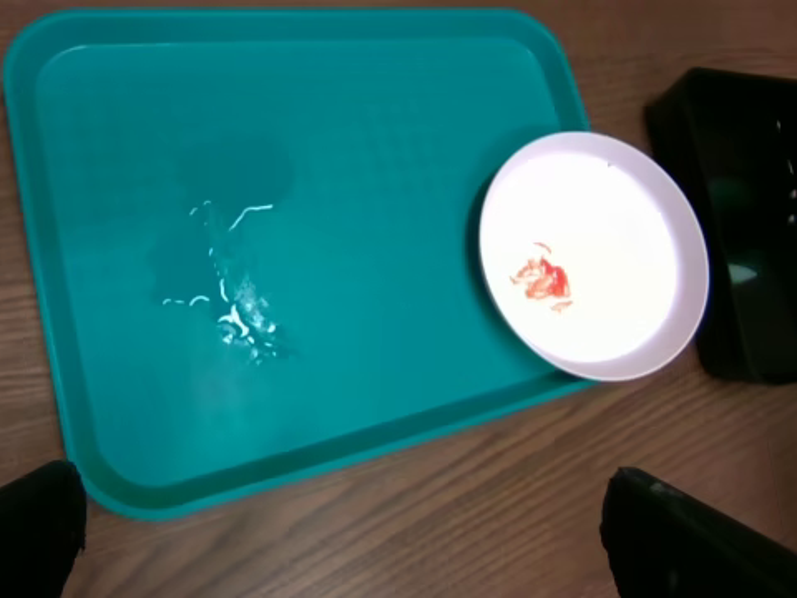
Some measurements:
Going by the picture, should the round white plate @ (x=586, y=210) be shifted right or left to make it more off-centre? right
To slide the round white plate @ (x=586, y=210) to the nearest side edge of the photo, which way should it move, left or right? right
